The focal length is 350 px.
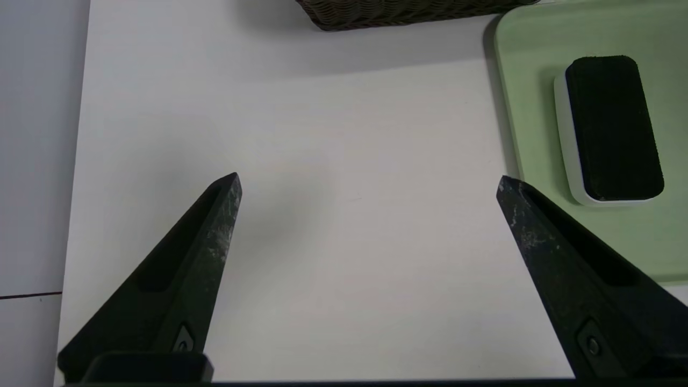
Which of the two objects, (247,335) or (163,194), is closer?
(247,335)

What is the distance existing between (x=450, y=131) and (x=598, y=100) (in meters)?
0.12

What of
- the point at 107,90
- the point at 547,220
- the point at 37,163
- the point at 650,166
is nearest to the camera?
the point at 547,220

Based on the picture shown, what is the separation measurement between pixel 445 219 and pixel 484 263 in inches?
1.93

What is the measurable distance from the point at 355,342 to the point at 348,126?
19.4cm

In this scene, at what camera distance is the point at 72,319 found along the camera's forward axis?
12.31 inches

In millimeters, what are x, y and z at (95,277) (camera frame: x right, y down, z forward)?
(-231, 76, 319)

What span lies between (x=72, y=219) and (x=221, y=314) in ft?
0.59

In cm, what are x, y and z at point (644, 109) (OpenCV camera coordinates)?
(24.8, -7.1, 28.2)

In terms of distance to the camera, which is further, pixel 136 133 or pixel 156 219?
pixel 136 133

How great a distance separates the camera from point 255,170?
1.084 ft

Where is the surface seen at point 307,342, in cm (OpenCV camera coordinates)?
(-3.0, 12.3, 29.2)

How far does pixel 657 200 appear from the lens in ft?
0.97

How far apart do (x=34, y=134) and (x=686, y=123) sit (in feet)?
1.94

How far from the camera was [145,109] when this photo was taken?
355 millimetres

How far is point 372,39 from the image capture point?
352 mm

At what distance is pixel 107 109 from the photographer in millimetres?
358

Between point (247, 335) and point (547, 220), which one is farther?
point (247, 335)

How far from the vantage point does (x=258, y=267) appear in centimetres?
30.9

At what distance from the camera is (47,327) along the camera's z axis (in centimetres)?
31.1

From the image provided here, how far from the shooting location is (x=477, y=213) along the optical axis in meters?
0.30

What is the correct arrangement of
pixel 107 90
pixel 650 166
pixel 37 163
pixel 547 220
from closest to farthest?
pixel 547 220 < pixel 650 166 < pixel 37 163 < pixel 107 90

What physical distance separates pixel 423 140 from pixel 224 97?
0.20m
